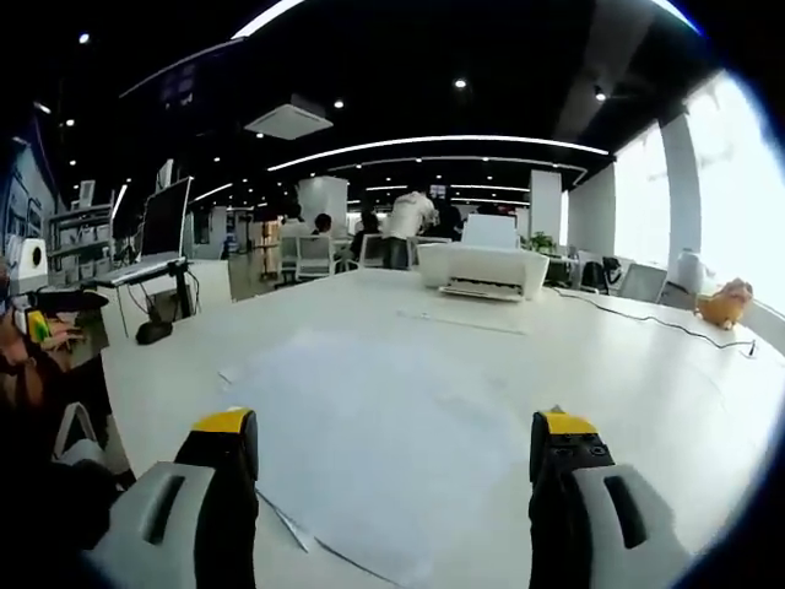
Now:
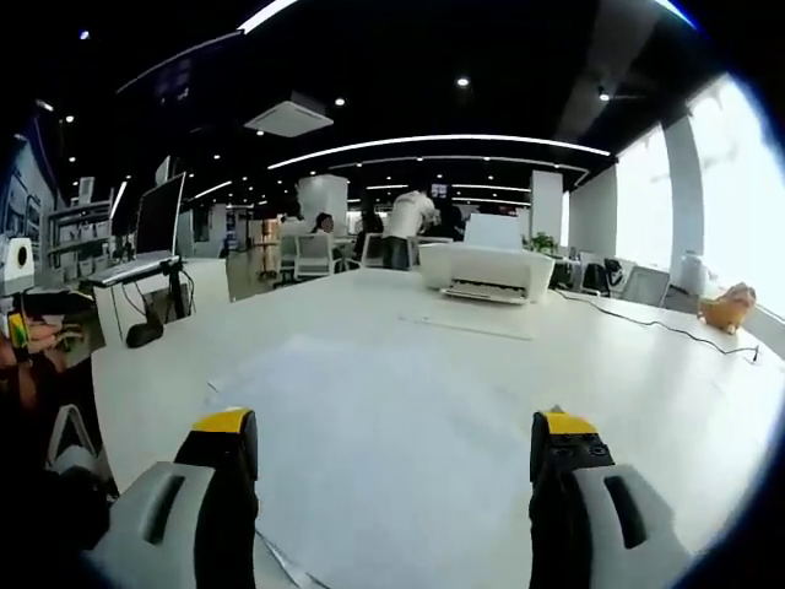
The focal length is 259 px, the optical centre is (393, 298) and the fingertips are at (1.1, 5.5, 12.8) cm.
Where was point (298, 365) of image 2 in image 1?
[302, 359]
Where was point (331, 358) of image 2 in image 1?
[334, 353]
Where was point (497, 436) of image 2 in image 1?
[493, 425]
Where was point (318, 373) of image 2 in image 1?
[321, 366]
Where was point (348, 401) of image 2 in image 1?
[350, 391]
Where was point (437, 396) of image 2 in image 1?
[435, 386]
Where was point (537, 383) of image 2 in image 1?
[533, 377]
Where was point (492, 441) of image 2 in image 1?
[487, 431]
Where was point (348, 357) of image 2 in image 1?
[350, 351]
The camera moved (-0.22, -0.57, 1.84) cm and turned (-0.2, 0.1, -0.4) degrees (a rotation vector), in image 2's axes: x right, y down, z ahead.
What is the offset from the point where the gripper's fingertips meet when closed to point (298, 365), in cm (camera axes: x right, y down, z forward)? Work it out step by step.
Match in image 1: (302, 359)
Lens distortion: small
Corrected for the turn = (302, 359) rotated by (0.2, -0.1, 0.4) degrees = (301, 357)
Parallax in y = 357 − 365 = -8 px, too small to triangulate
Estimated depth ≈ 34.3 cm
Right of the camera ≈ -13.5 cm
Down from the camera ≈ 9.5 cm
Offset = (right, down, depth) − fingertips = (-13.5, 9.5, 34.3) − (1.1, 5.5, 12.8) = (-14.6, 4.0, 21.5) cm
If I closed now, would that point be between the fingertips? no
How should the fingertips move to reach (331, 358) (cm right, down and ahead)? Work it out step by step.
Match in image 1: (334, 353)
Lens distortion: small
Corrected for the turn = (334, 353) rotated by (0.2, -0.1, 0.4) degrees = (333, 352)
Parallax in y = 352 − 358 = -6 px, too small to triangulate
Estimated depth ≈ 36.9 cm
Right of the camera ≈ -9.1 cm
Down from the camera ≈ 9.0 cm
Offset = (right, down, depth) − fingertips = (-9.1, 9.0, 36.9) − (1.1, 5.5, 12.8) = (-10.2, 3.5, 24.1) cm
If I closed now, would that point be between the fingertips? no
